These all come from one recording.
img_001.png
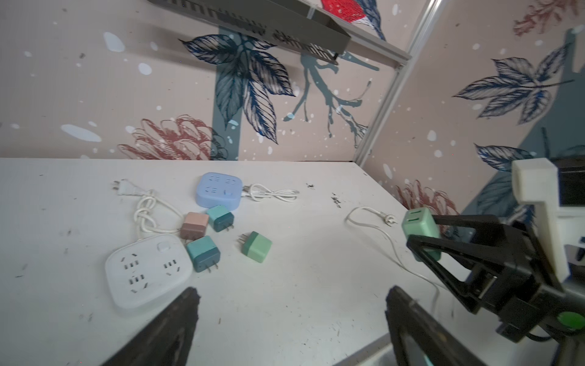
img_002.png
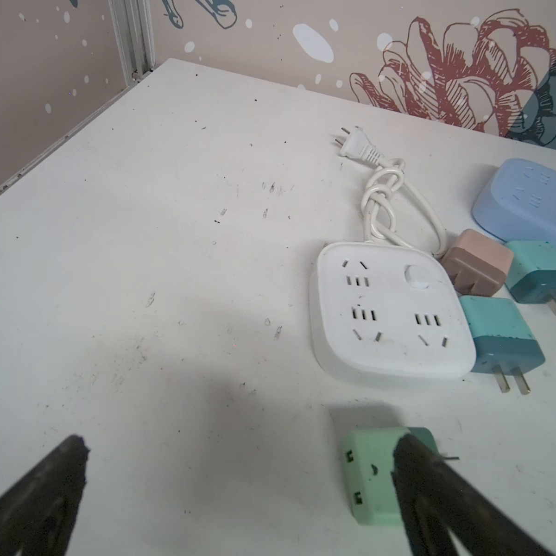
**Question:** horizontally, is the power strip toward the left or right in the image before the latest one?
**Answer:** left

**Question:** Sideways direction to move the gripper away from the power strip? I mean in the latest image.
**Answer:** left

